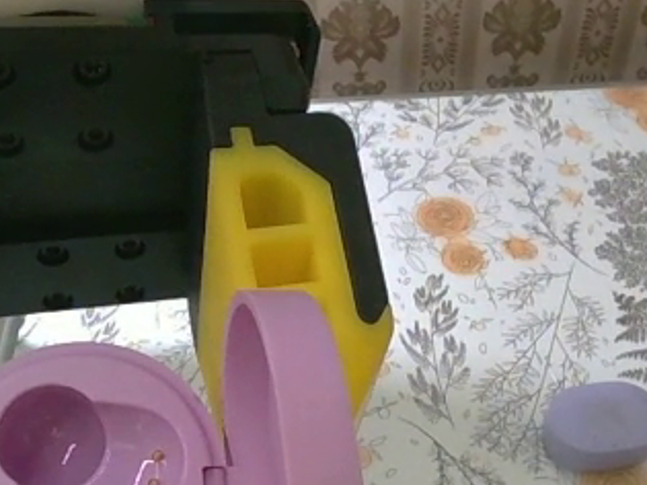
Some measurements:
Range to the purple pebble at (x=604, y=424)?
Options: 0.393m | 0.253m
0.393m
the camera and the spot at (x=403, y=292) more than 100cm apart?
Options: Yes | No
No
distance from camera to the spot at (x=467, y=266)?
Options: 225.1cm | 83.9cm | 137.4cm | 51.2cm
51.2cm
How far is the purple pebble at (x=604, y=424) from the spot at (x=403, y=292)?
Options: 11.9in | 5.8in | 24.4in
5.8in
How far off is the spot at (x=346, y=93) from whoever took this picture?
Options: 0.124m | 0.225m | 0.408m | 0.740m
0.740m
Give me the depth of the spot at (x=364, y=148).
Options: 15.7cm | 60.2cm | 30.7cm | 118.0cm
60.2cm
